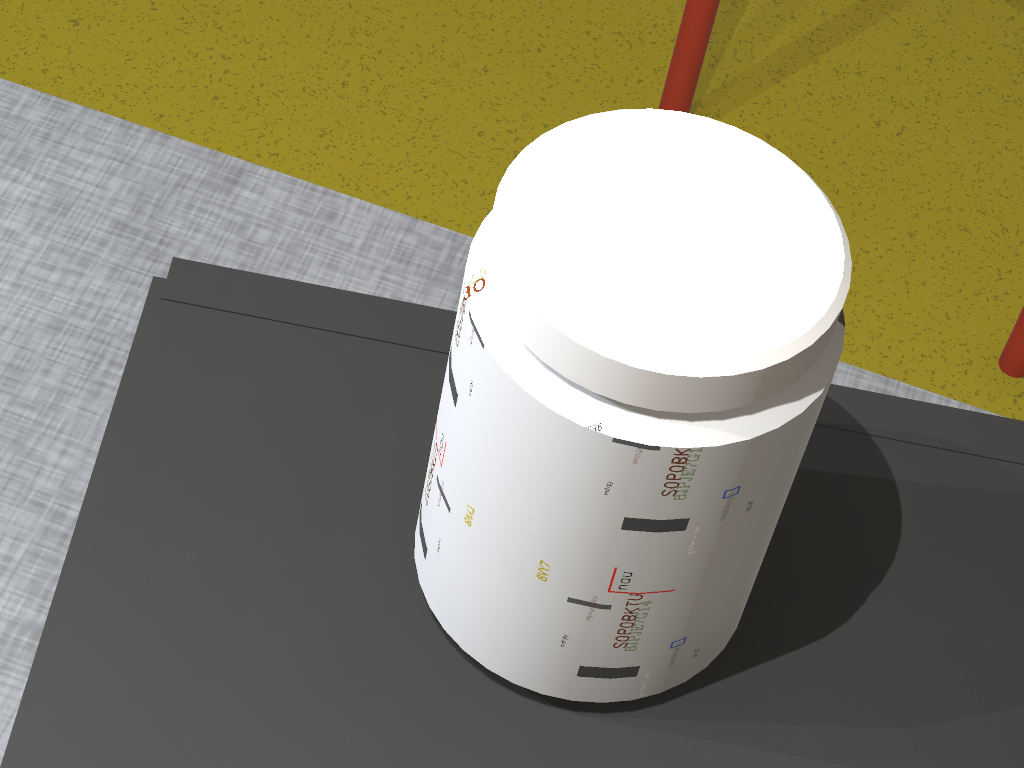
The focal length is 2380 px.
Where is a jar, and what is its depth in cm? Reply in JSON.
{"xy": [627, 400], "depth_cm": 46.3}
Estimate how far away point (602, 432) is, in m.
0.467
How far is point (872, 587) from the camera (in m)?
0.578
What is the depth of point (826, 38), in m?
2.292
